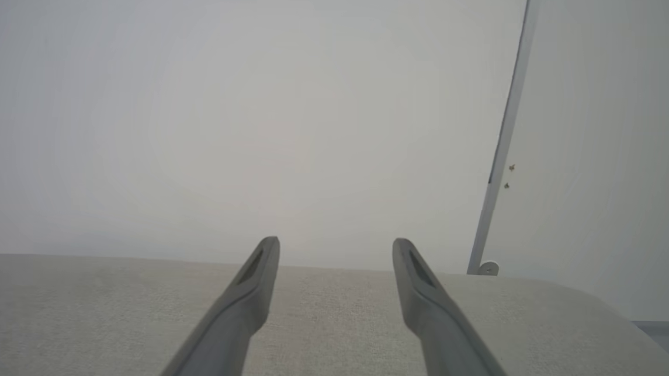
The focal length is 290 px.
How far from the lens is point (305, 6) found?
19.74 inches

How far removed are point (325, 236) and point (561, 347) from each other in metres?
0.417

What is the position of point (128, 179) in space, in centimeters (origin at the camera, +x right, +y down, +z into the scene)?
(-40.5, -1.7, 56.4)

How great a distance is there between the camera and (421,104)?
1.784 feet

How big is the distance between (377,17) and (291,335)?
19.78 inches

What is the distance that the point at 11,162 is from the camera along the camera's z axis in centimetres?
54.6

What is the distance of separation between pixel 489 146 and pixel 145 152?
65.8 centimetres

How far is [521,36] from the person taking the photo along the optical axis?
20.61 inches

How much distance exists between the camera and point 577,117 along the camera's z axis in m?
0.562

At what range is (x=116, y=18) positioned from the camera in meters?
0.494

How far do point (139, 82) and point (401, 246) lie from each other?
59.1 cm

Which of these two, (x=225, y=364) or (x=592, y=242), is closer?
(x=225, y=364)

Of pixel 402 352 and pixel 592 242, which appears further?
pixel 592 242

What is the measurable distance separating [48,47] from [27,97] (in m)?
0.102

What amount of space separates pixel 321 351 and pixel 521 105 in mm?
562

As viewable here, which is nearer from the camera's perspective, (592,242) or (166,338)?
(166,338)

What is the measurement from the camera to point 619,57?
0.535 meters

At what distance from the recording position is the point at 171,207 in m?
0.581

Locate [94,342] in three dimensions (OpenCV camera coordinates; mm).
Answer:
(-252, 161, 278)

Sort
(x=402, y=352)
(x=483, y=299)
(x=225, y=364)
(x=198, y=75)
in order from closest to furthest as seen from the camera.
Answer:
1. (x=225, y=364)
2. (x=402, y=352)
3. (x=483, y=299)
4. (x=198, y=75)

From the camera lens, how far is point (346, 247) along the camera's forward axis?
610 mm

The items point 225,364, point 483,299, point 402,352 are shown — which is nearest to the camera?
point 225,364

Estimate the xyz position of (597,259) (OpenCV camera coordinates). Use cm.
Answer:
(59.8, 16.1, 62.9)
